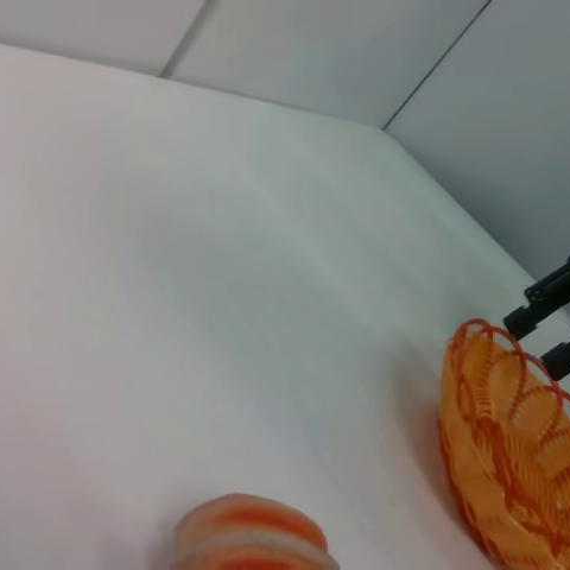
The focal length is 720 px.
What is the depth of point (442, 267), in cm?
66.6
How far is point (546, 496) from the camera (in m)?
0.443
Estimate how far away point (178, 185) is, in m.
0.451
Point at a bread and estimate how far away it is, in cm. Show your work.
Pixel: (251, 537)
Endpoints: (175, 532), (322, 532)
Size in the image = 322 − 175 = 147 px
True size ≈ 4.9 cm
Distance from the camera = focal length × true size ÷ size in the image = 720 × 4.9 ÷ 147 = 24.0 cm
